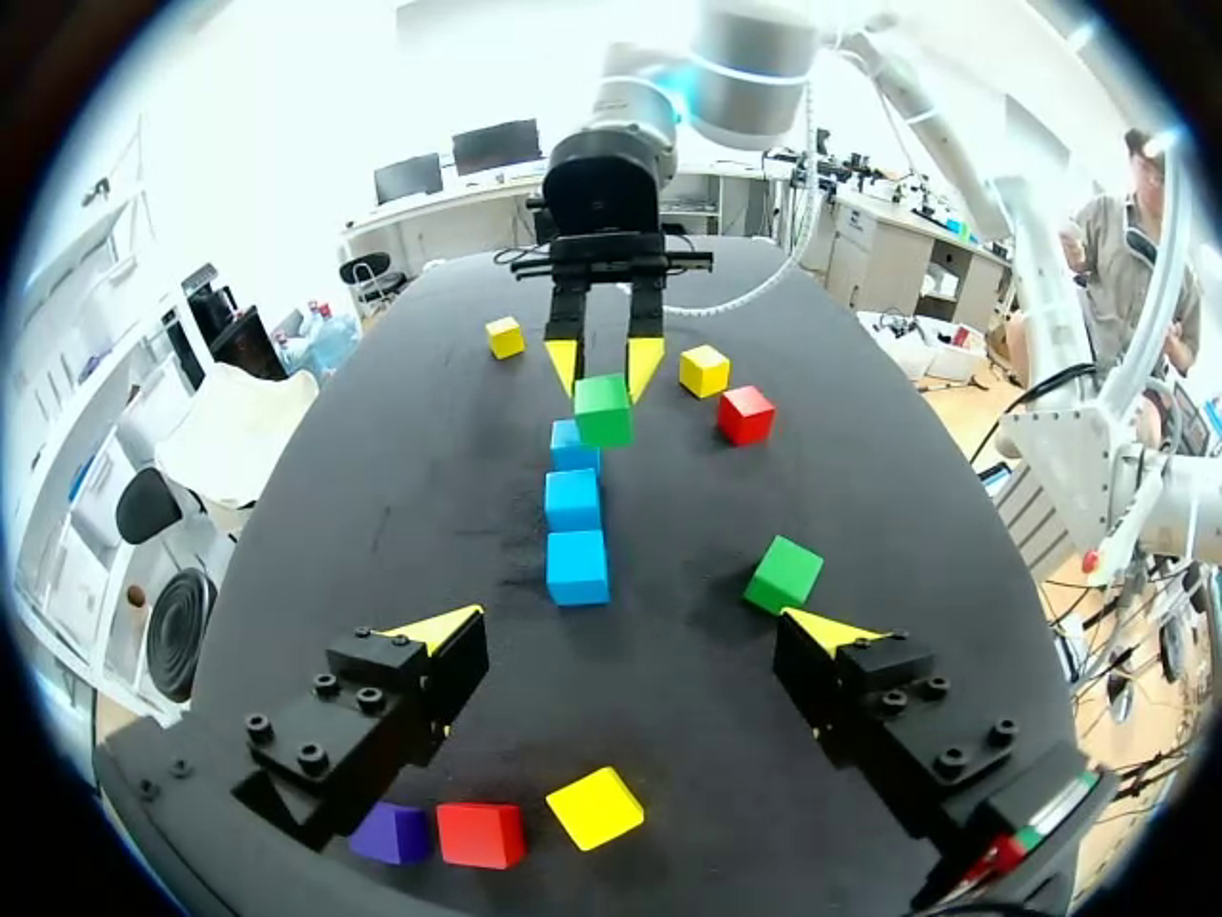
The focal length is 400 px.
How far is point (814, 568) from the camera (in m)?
0.195
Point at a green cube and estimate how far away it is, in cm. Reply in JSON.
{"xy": [787, 574], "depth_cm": 19.5}
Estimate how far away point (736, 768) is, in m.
0.151
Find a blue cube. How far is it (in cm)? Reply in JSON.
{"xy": [575, 553], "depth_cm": 20.9}
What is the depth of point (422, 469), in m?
0.292
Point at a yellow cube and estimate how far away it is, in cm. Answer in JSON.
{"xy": [701, 367], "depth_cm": 31.5}
